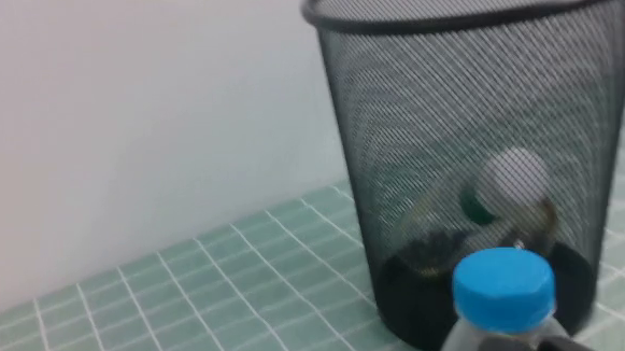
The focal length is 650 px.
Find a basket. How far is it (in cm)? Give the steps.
Position in the image: (474, 143)
Endpoints: (347, 167), (613, 167)
Apparent size = 613 − 347 = 266 px
True size ≈ 17.3 cm
Depth = focal length × true size / apparent size = 650 × 17.3 / 266 = 42.3 cm
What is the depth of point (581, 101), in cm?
38.1
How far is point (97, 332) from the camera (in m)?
0.65
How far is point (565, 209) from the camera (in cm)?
42.5
